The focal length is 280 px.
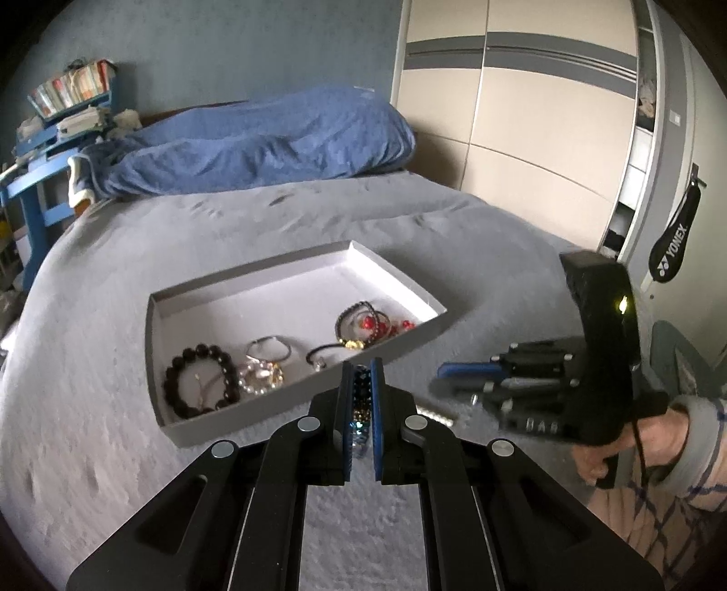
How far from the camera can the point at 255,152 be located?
0.849 meters

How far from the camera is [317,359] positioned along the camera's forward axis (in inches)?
10.39

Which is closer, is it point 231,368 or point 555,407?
point 555,407

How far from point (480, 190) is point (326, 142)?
3.081 feet

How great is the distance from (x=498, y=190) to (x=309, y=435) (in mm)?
1576

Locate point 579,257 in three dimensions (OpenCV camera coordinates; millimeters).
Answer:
(135, -27, 136)

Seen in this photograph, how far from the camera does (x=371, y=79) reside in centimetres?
157.4

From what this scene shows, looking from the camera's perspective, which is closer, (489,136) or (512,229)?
(512,229)

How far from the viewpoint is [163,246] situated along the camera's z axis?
0.434m

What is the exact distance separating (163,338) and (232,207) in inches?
18.30

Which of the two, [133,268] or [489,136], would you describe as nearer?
[133,268]

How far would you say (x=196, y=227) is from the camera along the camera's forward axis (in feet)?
1.661

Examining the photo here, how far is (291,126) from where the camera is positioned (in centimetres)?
94.4

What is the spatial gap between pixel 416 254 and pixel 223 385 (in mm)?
369

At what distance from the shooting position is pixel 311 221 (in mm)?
565

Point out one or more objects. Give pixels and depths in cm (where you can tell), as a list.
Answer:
- blue duvet (264, 141): 86.6 cm
- black bead bracelet (200, 382)
- dark blue bead bracelet (362, 400)
- gray box (159, 318): 27.1 cm
- black hair tie (325, 355)
- pearl bracelet (261, 378)

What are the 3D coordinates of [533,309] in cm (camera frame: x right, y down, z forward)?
(25.8, 1.3, 37.0)

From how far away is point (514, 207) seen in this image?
1.254 meters
